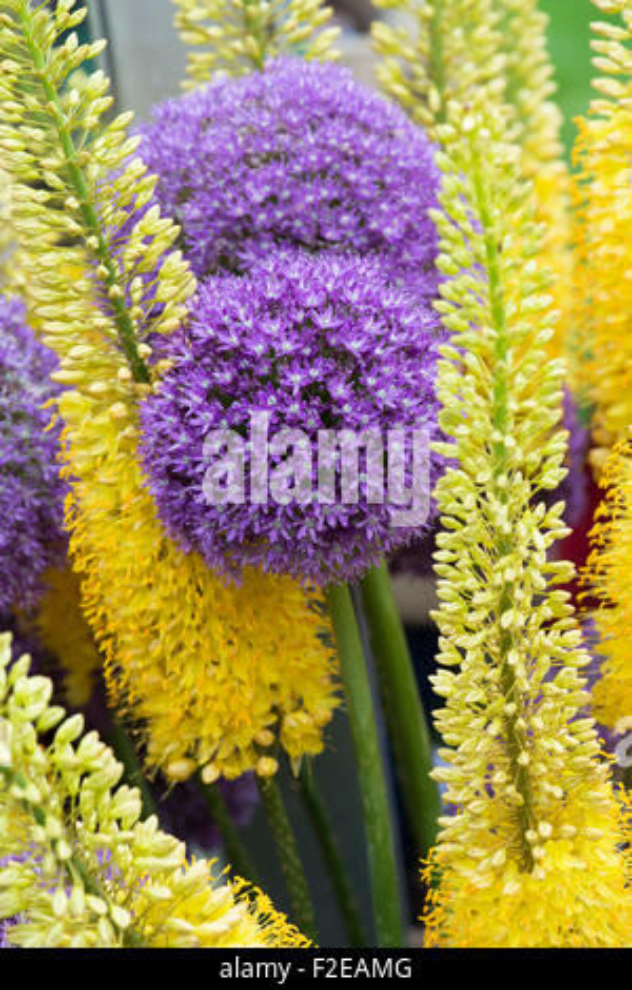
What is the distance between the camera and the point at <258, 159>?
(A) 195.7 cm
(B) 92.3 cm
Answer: B
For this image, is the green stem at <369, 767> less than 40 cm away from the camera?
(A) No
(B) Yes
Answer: A
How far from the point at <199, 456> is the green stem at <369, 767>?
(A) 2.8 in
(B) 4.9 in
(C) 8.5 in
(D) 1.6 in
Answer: C
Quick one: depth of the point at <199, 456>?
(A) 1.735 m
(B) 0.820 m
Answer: B
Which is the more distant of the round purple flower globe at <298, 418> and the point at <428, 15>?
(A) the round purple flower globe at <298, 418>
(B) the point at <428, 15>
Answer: B
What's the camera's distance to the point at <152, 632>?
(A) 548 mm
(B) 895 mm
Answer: B
